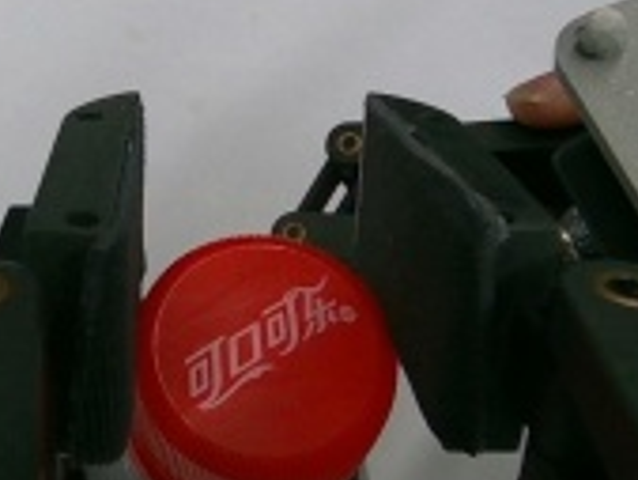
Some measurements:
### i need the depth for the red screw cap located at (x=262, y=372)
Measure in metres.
0.093 m.

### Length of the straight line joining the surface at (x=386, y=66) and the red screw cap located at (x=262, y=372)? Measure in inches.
12.1 in.

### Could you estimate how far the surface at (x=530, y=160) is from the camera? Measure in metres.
0.163 m.

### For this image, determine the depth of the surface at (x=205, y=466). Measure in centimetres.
8.8 cm.

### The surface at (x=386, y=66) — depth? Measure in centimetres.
38.4 cm.

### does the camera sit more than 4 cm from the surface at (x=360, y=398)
Yes.

